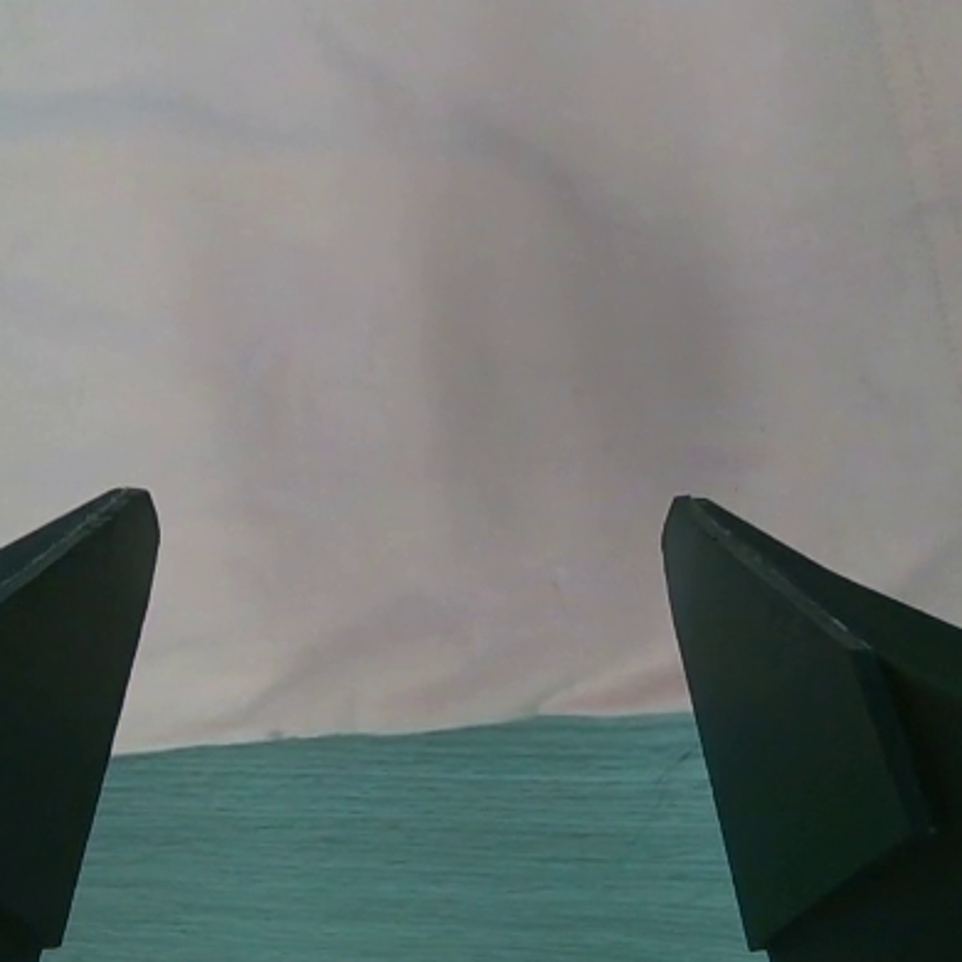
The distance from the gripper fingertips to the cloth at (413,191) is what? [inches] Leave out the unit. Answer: 5.5
